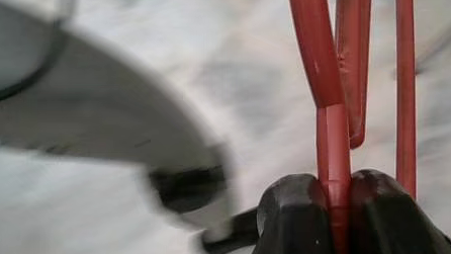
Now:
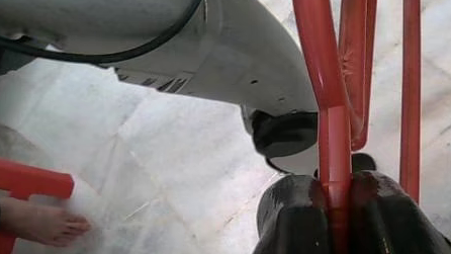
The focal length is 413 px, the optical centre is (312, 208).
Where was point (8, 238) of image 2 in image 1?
out of view
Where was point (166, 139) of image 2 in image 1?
[75, 202]
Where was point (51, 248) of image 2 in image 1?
out of view
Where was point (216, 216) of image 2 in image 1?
out of view
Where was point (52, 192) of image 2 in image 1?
out of view
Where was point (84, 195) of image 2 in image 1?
out of view
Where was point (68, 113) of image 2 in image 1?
out of view
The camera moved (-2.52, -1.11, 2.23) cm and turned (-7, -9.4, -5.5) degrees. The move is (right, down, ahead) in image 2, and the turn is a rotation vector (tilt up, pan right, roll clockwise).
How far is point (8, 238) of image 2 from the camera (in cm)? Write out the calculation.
In image 1: out of view, so can't triangulate
Depth ≈ 95.5 cm
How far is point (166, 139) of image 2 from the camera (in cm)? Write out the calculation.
In image 1: (75, 202)
Lens distortion: small
Corrected for the turn = (75, 202) rotated by (7, 9.4, 5.5) degrees = (160, 135)
Shift in x = 160 - 166 = -6 px, too small to triangulate
Depth ≈ 96.0 cm
